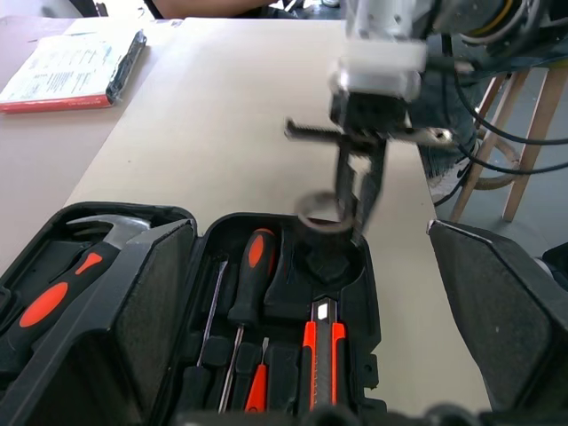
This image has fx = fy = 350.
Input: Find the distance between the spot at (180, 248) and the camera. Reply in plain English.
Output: 9.1 cm, roughly.
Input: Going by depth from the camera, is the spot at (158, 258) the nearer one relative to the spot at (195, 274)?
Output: Yes.
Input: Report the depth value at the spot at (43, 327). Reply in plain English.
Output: 23.0 cm from the camera.
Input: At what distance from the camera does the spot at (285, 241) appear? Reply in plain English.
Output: About 28.8 cm from the camera.
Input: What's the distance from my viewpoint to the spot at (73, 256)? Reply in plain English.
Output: Looks like 27.4 cm.
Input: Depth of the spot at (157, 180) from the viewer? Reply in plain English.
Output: Its depth is about 34.3 cm.
